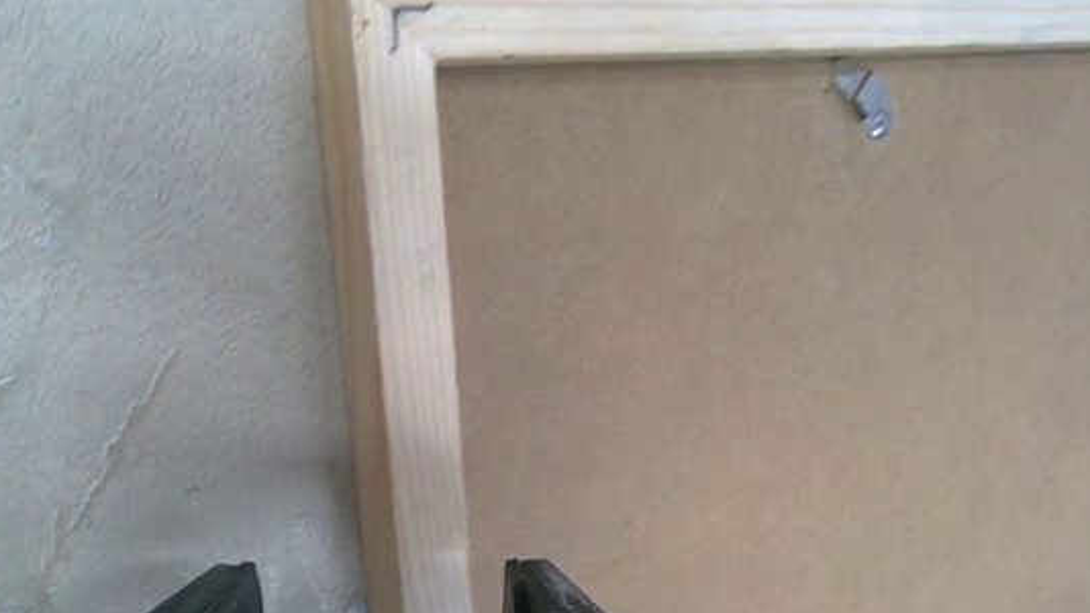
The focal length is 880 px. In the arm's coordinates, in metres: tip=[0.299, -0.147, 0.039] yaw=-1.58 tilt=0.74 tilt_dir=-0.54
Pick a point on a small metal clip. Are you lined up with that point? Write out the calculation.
Small metal clip: at (858, 80)
Spot straight below the gripper: (329, 530)
Error right in the picture ≈ 0.125 m
Error up in the picture ≈ 0.092 m
Picture right, in the arm's axes = (cos(yaw), sin(yaw)) = (cos(-1.58), sin(-1.58)) = (-0.009, -1.000)
Picture up, in the arm's axes = (-sin(yaw), cos(yaw)) = (1.000, -0.009)
Move = error right × picture right + error up × picture up = 0.125 × (-0.009, -1.000) + 0.092 × (1.000, -0.009) = (0.091, -0.126) m
Goal = tip + move = (0.299, -0.147) + (0.091, -0.126) = (0.390, -0.273) m
Distance to move = √(0.091² + (-0.126)²) = 0.155 m
Lined up (within 0.02 m)? 0.155 ≥ 0.02, so no
